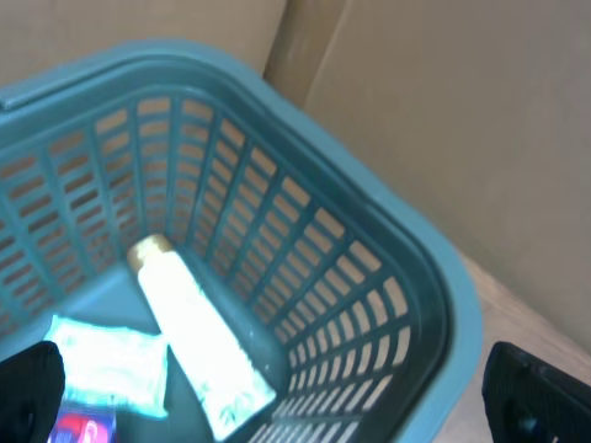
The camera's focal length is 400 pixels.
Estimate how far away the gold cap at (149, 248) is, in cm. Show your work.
Real size ≈ 4.7 cm
Endpoints: (128, 263), (165, 239)
Size in the image = √((165 − 128)² + (263 − 239)²) = 44 px
Depth = focal length × real size / size in the image = 400 × 4.7 / 44 = 42.7 cm
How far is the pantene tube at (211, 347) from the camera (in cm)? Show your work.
Real size ≈ 21.1 cm
Endpoints: (155, 235), (247, 419)
Size in the image = √((247 − 155)² + (419 − 235)²) = 206 px
Depth = focal length × real size / size in the image = 400 × 21.1 / 206 = 41.0 cm
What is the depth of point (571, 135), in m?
0.451
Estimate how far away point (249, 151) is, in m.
0.307
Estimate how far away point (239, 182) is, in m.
0.337
